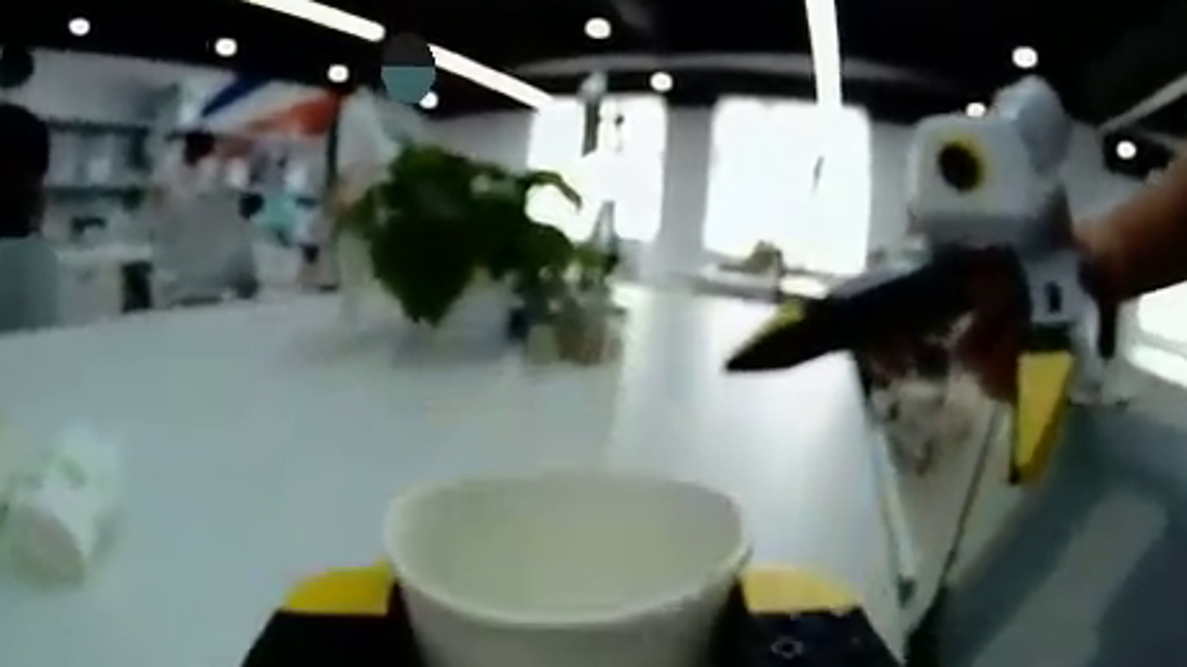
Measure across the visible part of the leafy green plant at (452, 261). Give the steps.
Actual size ≈ 23.4 cm
Edge pixels: (439, 321), (475, 160)
Size in the image = √((475 − 439)² + (321 − 160)²) = 165 px
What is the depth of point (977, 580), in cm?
21.4
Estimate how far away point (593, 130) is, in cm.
221.2
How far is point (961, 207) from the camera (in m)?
0.190
